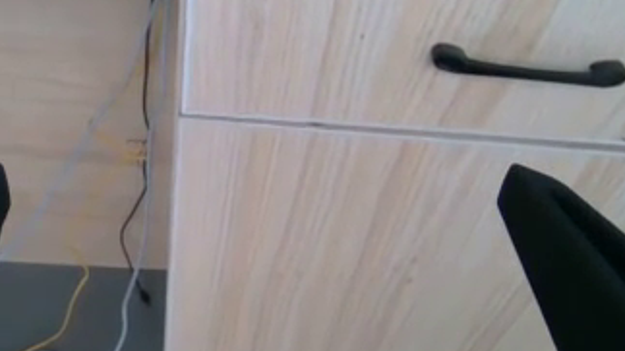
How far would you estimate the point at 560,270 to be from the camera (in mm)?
114

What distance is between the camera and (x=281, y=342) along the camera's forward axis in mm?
675

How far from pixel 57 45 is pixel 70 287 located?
1.693 feet

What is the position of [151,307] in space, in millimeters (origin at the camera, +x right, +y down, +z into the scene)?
(-315, 262, 1250)

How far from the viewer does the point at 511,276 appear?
2.033ft

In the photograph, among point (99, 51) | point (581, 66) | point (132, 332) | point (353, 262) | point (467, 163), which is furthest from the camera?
point (132, 332)

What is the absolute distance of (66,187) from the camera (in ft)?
3.760

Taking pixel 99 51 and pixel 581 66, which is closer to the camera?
pixel 581 66

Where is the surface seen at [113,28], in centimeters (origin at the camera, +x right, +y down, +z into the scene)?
(-29.1, -21.2, 94.1)

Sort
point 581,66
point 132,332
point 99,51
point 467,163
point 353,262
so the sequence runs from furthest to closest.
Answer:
1. point 132,332
2. point 99,51
3. point 353,262
4. point 467,163
5. point 581,66

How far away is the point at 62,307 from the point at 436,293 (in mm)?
843

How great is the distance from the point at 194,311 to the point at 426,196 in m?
0.249

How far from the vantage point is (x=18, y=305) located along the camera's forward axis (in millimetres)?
1196

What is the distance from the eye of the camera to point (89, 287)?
4.093 feet

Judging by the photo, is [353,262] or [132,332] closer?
[353,262]

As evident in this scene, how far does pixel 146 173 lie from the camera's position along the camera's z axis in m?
1.136

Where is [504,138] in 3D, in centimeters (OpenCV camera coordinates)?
(13.5, -2.4, 50.4)

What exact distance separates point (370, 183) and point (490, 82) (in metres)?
0.114

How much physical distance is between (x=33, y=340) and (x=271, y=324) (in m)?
0.710

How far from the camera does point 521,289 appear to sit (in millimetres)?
632

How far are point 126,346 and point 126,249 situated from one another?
7.53 inches

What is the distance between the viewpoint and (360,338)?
2.222 feet
